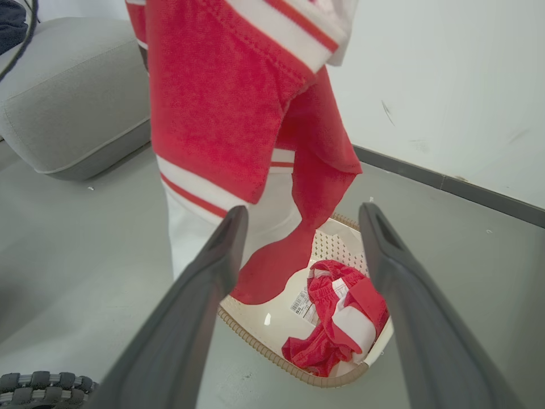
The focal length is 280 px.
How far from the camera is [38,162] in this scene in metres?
0.847

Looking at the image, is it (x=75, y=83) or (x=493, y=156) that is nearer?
(x=493, y=156)

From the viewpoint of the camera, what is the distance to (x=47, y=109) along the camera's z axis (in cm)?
79.9

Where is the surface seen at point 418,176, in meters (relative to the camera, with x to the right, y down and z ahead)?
(0.361, -0.068, 0.674)

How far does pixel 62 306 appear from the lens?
610mm

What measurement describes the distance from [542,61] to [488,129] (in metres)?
0.135

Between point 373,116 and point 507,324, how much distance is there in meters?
0.497

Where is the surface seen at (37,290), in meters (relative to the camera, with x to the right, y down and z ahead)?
(-0.543, 0.200, 0.664)

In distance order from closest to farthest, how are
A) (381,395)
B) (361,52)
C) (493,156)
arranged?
1. (381,395)
2. (493,156)
3. (361,52)

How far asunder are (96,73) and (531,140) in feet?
3.542

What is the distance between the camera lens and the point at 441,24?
0.452 metres

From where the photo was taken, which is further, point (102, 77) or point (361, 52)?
point (102, 77)

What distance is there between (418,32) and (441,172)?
299 mm

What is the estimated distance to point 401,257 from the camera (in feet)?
0.247

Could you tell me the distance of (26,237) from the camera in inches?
31.54

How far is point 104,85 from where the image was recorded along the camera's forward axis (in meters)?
0.869

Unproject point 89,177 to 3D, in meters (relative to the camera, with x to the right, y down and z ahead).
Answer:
(-0.628, -0.093, 0.992)

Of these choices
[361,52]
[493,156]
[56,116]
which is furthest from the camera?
[56,116]

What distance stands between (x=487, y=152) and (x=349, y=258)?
34.5 centimetres

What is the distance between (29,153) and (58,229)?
0.807 ft

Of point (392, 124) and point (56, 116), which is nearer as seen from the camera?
point (392, 124)

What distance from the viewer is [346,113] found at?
2.383 ft

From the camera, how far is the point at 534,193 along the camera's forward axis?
0.488 meters
